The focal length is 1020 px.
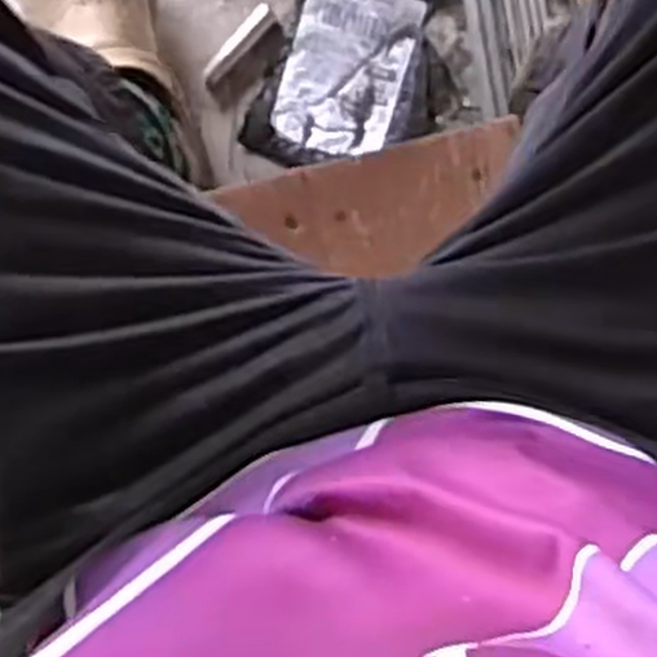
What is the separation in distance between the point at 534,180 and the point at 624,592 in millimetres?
226

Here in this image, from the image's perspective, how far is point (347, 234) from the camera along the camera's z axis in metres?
0.664

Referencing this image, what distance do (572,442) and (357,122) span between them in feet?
1.677

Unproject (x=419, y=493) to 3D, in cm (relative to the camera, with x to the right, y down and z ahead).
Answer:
(3.2, 5.5, 35.1)

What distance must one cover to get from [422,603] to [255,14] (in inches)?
24.14

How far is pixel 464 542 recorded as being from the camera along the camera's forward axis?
33.9 cm

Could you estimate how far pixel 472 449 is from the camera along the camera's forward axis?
1.176 ft

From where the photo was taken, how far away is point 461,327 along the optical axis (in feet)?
1.553

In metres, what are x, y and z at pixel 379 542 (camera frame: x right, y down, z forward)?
(0.018, 0.071, 0.357)

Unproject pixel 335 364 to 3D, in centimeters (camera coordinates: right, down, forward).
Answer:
(0.5, 1.5, 48.4)

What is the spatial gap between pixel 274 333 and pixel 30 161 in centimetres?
13.1

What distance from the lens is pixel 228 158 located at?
87.6cm

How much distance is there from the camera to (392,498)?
1.170ft

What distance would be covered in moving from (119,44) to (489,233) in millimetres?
407

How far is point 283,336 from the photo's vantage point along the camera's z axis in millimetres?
483

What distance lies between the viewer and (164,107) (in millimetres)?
799

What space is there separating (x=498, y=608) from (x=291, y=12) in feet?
2.071

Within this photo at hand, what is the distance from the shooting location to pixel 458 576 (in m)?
0.339
